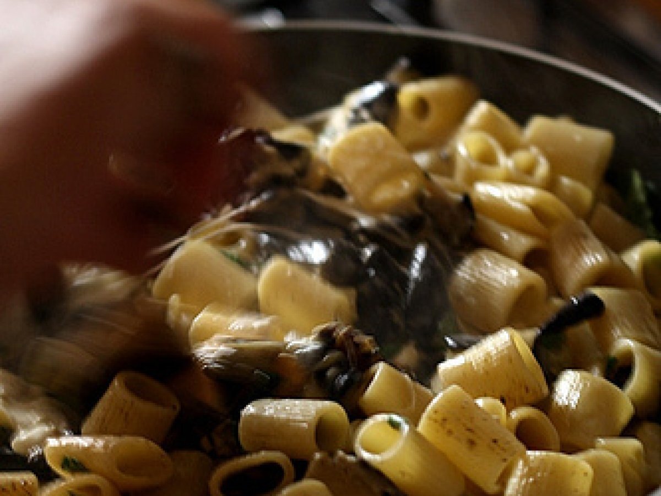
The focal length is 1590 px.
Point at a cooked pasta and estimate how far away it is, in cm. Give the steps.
Location: (111, 459)
Opposite edges: (43, 450), (172, 469)
Span in the image = √((172 − 43)² + (469 − 450)²) = 130 px
Actual span ≈ 2.9 cm
Distance = focal length × actual span / span in the image = 1590 × 2.9 / 130 = 35.5 cm
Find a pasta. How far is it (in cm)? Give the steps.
Location: (293, 426)
Opposite edges: (238, 426), (348, 427)
Span in the image = √((348 − 238)² + (427 − 426)²) = 110 px
Actual span ≈ 2.5 cm
Distance = focal length × actual span / span in the image = 1590 × 2.5 / 110 = 36.1 cm
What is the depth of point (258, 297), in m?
0.405
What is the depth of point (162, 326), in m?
0.377
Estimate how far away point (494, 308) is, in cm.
40.5
